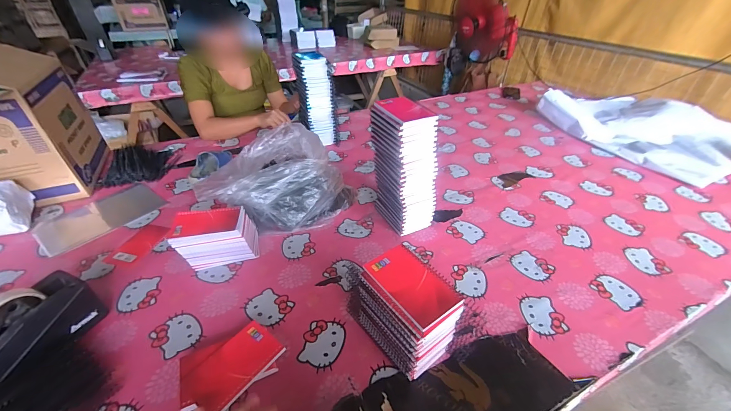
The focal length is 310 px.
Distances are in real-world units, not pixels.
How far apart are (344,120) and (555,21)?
5.006 feet

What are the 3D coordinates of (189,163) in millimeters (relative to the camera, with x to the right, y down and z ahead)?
(-596, -141, 1042)

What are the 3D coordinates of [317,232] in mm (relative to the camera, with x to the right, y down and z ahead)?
(-118, 66, 762)

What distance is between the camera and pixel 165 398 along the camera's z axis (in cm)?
46.4

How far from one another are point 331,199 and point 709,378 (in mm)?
1964

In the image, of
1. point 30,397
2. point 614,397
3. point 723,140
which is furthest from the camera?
point 614,397

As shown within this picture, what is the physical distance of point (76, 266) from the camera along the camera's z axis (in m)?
0.67

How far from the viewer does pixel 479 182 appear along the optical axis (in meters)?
0.94

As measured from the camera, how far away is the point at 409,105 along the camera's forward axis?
0.66m

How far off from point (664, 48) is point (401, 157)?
1680 millimetres

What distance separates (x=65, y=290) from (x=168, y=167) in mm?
580

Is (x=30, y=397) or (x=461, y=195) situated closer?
(x=30, y=397)

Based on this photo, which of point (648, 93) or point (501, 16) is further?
point (501, 16)

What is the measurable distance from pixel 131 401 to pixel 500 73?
8.084 feet

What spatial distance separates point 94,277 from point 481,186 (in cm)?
98.3

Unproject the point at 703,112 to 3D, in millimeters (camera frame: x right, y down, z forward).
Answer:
(1349, -369, 1227)

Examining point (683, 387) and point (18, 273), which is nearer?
point (18, 273)

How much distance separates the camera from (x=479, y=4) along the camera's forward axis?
1.81 meters

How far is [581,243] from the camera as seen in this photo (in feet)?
2.41

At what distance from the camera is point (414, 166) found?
649 mm

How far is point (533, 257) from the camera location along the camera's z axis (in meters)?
0.70

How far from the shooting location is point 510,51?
2.03 m

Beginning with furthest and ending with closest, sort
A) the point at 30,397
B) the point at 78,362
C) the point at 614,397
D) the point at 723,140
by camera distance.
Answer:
1. the point at 614,397
2. the point at 723,140
3. the point at 78,362
4. the point at 30,397
